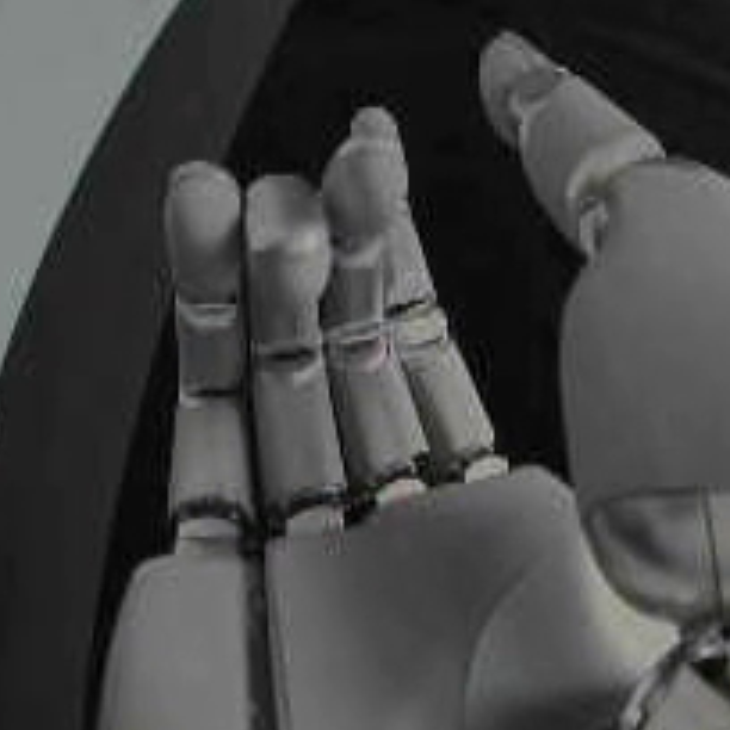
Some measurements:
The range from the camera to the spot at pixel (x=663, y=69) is 81cm.
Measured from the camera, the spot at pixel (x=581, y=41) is 83cm away.
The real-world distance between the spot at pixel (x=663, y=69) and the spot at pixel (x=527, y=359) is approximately 66cm.
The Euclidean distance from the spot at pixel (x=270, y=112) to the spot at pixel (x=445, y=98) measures 32cm.
